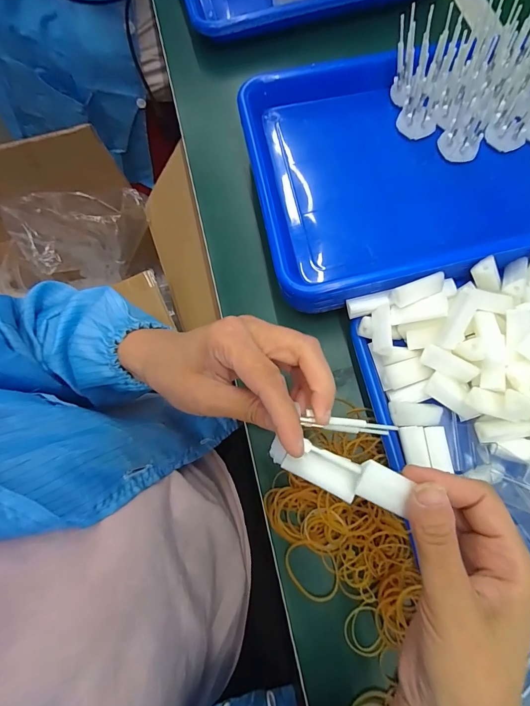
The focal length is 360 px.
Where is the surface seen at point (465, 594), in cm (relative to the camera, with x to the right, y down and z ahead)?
(9.3, 11.1, 15.8)

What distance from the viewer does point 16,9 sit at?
0.731 m

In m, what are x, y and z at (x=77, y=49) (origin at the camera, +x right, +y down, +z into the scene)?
(-0.366, -0.613, 0.781)

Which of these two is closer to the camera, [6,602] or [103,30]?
[6,602]

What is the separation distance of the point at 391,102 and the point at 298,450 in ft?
1.261

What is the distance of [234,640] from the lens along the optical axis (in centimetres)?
39.5

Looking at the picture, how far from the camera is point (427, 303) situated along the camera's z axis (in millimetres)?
291

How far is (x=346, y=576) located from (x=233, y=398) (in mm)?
187

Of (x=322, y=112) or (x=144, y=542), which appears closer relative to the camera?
(x=144, y=542)

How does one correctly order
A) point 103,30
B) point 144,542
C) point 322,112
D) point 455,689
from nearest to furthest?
point 455,689 < point 144,542 < point 322,112 < point 103,30

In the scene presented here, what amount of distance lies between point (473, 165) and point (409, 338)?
0.632ft

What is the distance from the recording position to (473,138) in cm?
32.3

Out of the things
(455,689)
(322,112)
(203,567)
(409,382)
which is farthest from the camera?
(322,112)

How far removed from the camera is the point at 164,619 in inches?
10.48

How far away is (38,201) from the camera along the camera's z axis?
2.000 feet

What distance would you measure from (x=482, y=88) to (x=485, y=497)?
38.0 cm

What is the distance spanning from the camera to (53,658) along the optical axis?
19.5 centimetres

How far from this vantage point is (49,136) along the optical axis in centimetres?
53.9

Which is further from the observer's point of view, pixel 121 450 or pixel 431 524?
pixel 121 450

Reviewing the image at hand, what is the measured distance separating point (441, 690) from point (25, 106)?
4.055ft

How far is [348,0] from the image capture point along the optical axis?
1.462 feet

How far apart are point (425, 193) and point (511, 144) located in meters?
0.094

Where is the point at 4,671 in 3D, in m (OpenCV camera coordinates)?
(-0.115, 0.144, 0.183)
